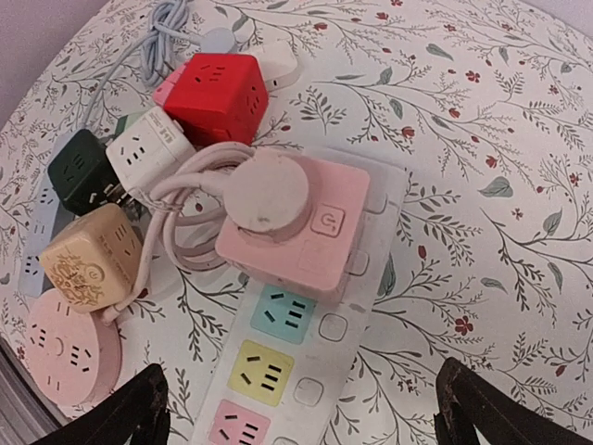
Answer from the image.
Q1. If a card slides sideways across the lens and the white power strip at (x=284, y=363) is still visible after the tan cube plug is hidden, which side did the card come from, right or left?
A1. left

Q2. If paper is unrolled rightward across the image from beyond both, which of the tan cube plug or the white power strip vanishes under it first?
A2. the tan cube plug

